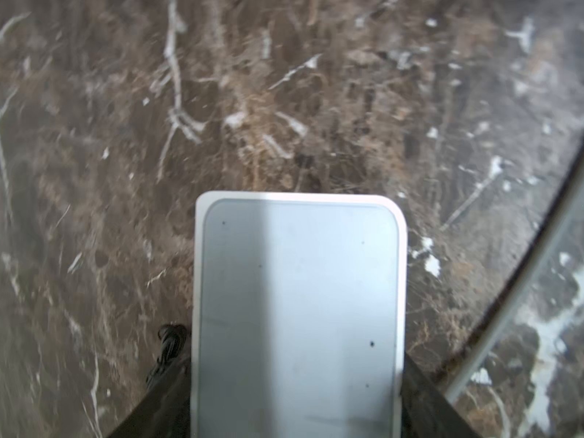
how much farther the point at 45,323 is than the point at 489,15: 0.133 m
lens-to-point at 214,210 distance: 0.081 m
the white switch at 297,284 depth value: 0.078 m
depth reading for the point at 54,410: 0.262 m
